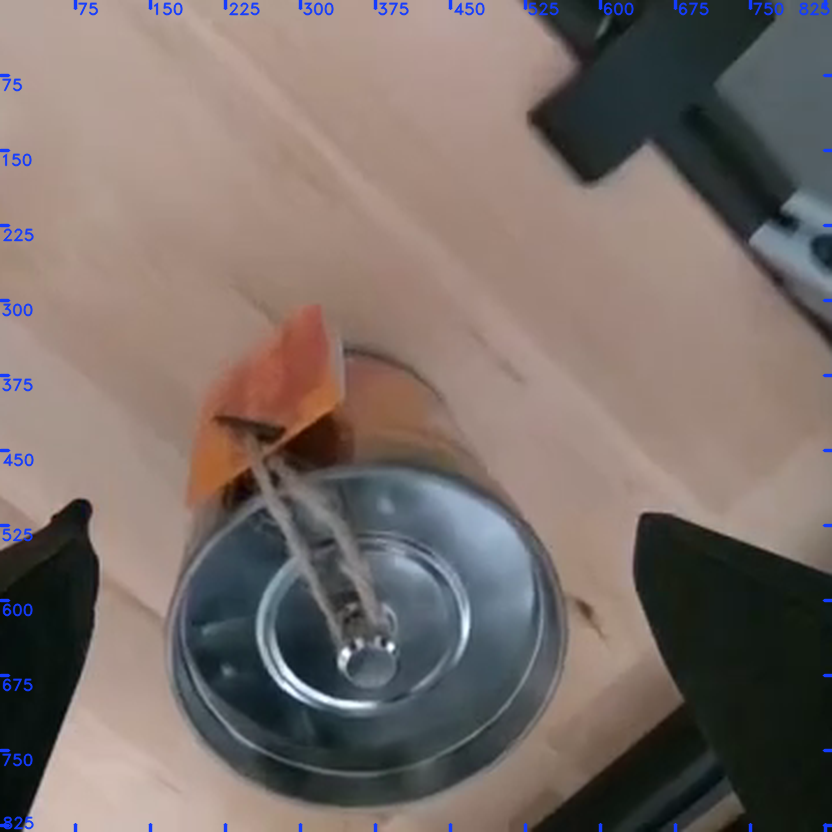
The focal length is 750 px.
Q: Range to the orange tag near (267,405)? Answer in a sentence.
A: I'd estimate 14.4 cm.
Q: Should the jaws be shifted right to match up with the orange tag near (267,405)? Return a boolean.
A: false
